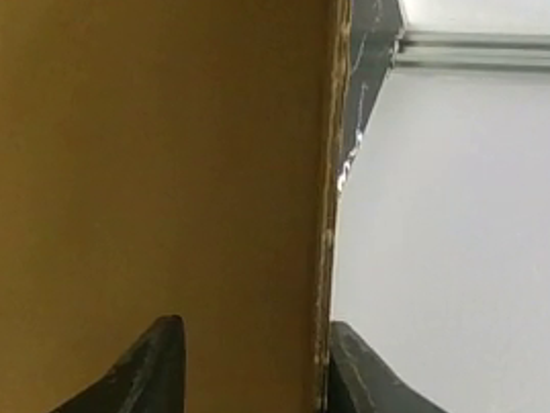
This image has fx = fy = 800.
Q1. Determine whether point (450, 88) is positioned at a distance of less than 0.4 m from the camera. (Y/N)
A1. N.

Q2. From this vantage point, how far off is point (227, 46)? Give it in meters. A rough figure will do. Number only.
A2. 0.17

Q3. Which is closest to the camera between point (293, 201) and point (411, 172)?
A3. point (293, 201)

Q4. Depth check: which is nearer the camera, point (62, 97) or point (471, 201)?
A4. point (62, 97)

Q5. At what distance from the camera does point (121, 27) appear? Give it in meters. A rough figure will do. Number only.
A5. 0.18

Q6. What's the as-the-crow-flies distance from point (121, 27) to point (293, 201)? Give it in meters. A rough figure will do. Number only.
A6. 0.06

